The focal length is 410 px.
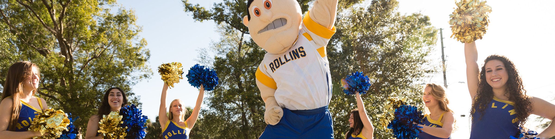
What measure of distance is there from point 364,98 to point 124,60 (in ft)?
35.0

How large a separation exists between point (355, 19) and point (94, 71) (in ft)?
35.8

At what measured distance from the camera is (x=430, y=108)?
515 centimetres

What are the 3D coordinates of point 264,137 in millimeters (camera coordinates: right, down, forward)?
(-116, 594, 3582)

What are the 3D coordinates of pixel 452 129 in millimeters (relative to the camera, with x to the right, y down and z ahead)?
(2007, 682, 4707)

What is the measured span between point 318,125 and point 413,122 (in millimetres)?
1415

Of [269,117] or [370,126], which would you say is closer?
[269,117]

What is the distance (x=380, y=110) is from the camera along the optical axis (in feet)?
44.8

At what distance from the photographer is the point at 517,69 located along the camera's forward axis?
13.0ft

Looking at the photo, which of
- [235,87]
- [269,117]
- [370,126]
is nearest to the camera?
[269,117]

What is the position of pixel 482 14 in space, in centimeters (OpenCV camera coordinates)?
(203, -54, 405)

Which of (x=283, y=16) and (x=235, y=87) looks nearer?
(x=283, y=16)

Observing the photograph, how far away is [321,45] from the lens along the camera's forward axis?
12.8ft

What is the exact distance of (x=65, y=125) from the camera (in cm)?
438

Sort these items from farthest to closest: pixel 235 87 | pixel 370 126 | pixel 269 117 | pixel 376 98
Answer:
pixel 235 87
pixel 376 98
pixel 370 126
pixel 269 117

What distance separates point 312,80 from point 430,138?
1.99 metres

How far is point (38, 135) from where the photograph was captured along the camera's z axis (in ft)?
13.8

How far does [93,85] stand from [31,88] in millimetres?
13334

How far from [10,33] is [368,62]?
12776 millimetres

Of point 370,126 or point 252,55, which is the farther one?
point 252,55

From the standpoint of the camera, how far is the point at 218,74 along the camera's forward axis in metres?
16.0

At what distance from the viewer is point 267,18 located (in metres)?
3.94

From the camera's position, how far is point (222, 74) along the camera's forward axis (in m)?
16.1
